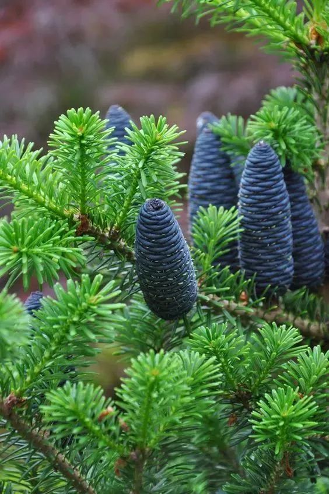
Depth to the upright pine cone at pixel <212, 179>, please.
Close to 42.8 centimeters.
Depth to the fir branch at pixel <144, 169>, please.
That's 34.1 centimeters.
How far away does the spot at pixel <240, 385> sit from the point where this was shot?
I'd say 35.3 centimeters.
Let me know the depth of the spot at pixel <282, 401>.
Roughly 32.3 centimeters from the viewpoint.
How far back from the lens is the spot at pixel <17, 236>?
Somewhere near 32.0 centimeters.
The fir branch at pixel <144, 169> to the upright pine cone at pixel <212, 179>, how far?
Looks like 9.2 centimeters.
At what distance from the camera does the spot at pixel <154, 389> appear?
Roughly 30.1 centimeters from the viewpoint.
